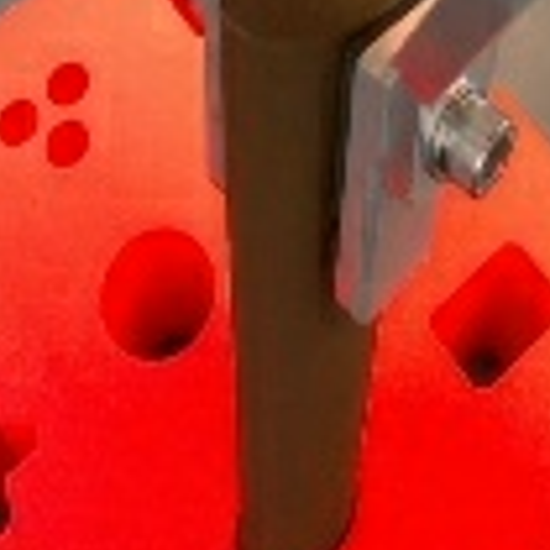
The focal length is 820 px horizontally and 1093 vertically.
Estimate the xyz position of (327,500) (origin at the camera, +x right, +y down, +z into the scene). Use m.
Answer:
(0.012, 0.040, 0.190)

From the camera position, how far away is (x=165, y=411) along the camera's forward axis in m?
0.235

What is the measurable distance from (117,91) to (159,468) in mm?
107

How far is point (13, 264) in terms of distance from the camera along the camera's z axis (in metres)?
0.258

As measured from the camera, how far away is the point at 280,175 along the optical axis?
0.432 feet

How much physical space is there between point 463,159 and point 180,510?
134 mm

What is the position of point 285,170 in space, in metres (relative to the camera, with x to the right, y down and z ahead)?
(0.002, -0.012, 0.130)

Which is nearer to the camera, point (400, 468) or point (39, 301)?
point (400, 468)

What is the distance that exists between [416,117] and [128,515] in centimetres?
13.9

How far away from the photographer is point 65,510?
0.733 feet

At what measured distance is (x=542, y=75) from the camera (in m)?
0.343

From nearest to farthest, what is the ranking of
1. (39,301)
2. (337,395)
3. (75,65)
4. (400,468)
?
(337,395)
(400,468)
(39,301)
(75,65)

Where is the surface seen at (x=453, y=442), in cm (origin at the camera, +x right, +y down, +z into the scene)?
(4.9, 3.5, 22.6)

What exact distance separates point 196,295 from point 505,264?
0.099m

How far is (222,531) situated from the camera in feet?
0.718

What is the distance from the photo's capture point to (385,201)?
0.125 metres

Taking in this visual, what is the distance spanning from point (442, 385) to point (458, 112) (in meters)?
0.128

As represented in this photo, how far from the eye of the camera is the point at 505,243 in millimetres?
251

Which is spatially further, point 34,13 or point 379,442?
point 34,13

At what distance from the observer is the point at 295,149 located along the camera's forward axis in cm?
12.8

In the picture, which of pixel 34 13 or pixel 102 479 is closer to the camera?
pixel 102 479

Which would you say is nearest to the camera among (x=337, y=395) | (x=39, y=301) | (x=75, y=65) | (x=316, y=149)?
(x=316, y=149)

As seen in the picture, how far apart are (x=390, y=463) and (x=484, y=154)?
12.1cm
